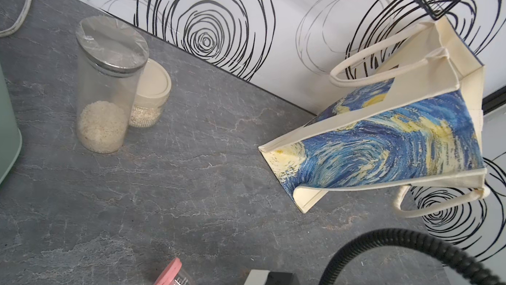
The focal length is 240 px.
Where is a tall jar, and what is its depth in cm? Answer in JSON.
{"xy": [113, 48], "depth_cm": 24.5}
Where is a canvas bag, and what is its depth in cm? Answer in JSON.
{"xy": [399, 135], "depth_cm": 37.3}
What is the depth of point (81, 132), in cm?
32.8
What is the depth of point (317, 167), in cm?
48.7
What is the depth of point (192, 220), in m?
0.37
